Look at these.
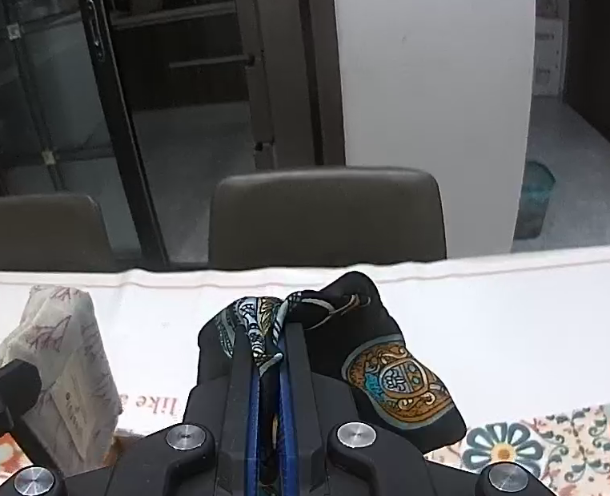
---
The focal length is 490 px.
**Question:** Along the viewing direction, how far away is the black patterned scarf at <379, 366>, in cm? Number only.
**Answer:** 13.2

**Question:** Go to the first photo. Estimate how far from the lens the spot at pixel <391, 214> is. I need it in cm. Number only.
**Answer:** 75.4

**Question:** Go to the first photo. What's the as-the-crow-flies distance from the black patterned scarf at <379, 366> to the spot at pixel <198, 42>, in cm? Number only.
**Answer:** 347.0

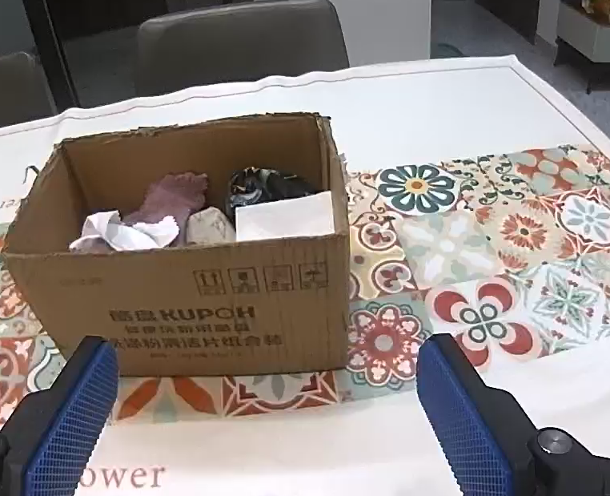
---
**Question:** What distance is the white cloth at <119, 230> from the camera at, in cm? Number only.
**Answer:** 36.0

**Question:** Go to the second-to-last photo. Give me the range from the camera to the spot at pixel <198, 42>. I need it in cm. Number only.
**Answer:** 318.8

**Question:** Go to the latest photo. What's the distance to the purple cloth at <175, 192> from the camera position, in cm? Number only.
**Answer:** 42.1

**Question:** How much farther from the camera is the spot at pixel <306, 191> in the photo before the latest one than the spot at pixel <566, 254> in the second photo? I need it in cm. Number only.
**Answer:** 30.0

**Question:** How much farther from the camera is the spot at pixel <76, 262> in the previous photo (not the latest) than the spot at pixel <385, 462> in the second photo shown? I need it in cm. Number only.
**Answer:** 46.5

